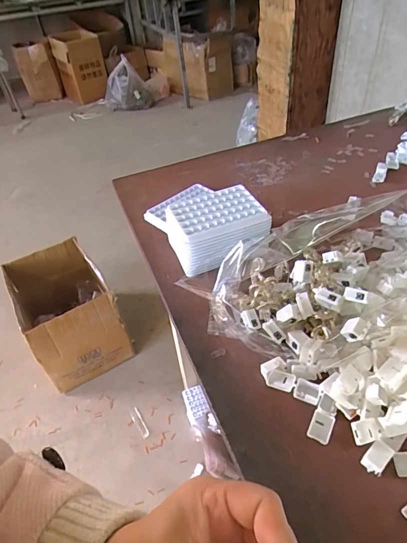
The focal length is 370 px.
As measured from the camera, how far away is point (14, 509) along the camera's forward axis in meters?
0.254

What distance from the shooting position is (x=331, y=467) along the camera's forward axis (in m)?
0.333

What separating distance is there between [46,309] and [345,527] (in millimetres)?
1430

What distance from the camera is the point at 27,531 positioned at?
0.782 feet

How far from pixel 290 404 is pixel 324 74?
132.2cm

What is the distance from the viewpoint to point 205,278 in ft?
1.723

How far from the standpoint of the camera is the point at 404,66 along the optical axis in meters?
1.033

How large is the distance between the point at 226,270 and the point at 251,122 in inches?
76.55

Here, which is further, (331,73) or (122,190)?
(331,73)

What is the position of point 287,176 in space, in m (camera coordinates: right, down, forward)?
(0.165, -0.186, 0.722)

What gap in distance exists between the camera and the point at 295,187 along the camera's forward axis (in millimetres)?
697

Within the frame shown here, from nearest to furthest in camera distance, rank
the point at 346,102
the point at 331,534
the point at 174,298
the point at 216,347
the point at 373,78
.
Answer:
1. the point at 331,534
2. the point at 216,347
3. the point at 174,298
4. the point at 373,78
5. the point at 346,102

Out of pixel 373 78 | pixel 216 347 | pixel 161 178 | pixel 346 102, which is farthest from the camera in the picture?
pixel 346 102

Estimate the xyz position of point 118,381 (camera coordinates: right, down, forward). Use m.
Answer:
(-0.284, 0.368, 1.232)

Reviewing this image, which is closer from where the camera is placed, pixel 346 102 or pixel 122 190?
pixel 122 190

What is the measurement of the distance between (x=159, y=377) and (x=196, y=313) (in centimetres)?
79.2

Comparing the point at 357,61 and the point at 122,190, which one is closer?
the point at 122,190

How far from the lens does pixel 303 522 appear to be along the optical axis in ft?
1.000

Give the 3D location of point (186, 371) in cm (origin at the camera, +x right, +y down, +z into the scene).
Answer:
(-4.7, 27.2, 100.2)

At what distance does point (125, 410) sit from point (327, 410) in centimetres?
91.4

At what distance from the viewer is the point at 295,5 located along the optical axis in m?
1.144

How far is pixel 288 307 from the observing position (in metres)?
0.421

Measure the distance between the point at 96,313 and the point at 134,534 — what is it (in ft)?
2.996
